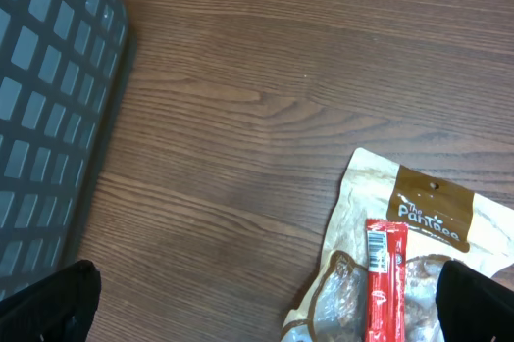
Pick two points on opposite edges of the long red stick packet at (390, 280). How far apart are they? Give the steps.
Real span: about 2.9 cm
Edge pixels: (368, 280), (405, 281)
Apparent span = sqrt((405 - 368)^2 + (281 - 280)^2) = 37 px
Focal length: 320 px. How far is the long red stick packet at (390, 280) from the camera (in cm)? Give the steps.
Distance = focal length * real span / apparent span = 320 * 2.9 / 37 = 25.1 cm
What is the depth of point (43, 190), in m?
0.254
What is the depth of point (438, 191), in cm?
28.7
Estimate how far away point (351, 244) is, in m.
0.276
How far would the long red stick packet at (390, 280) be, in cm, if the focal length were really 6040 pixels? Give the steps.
Distance = focal length * real span / apparent span = 6040 * 2.9 / 37 = 473.4 cm
